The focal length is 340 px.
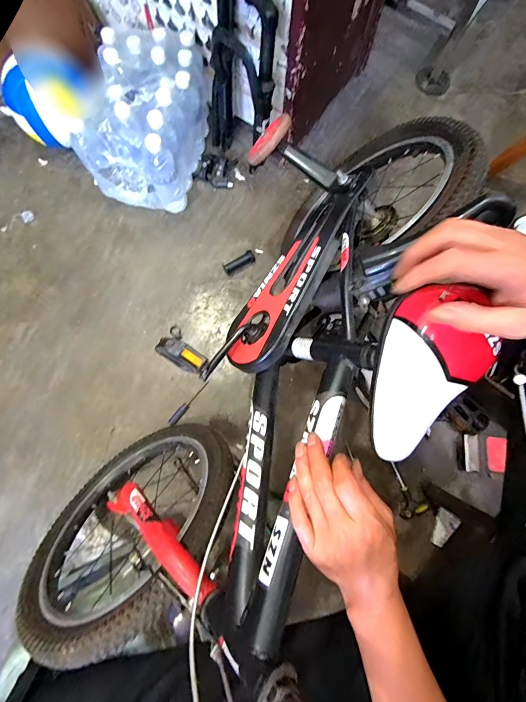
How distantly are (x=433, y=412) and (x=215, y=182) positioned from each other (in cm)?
82.5

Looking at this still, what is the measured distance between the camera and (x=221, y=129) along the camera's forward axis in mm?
876

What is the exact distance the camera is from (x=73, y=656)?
43.1cm

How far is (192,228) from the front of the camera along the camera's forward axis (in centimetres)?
88.7

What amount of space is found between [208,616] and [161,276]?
0.712 m

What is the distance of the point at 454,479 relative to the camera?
777 mm

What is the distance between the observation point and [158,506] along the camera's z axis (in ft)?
2.380

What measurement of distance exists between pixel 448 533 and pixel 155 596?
0.594 m

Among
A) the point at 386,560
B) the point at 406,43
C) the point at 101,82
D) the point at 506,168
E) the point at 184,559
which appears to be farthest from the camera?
the point at 406,43

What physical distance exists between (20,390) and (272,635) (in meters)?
0.763

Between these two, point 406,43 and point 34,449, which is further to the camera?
point 406,43

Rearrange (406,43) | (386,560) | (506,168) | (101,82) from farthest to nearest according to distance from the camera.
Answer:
1. (406,43)
2. (506,168)
3. (101,82)
4. (386,560)

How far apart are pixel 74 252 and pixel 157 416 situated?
470 millimetres

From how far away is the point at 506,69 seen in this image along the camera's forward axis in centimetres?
93.4

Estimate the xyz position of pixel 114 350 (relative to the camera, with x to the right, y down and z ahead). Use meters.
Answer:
(-0.360, -0.004, 0.822)

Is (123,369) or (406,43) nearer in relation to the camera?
(123,369)

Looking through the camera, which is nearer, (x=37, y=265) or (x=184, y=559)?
(x=184, y=559)

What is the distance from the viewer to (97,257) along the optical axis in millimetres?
858

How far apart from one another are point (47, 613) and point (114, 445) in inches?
12.95

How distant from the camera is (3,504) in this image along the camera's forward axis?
749mm

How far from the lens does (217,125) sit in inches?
34.39

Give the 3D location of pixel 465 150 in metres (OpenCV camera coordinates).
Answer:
(0.297, -0.296, 0.481)

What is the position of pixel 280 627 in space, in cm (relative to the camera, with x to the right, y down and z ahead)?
(1.8, 27.1, 34.6)
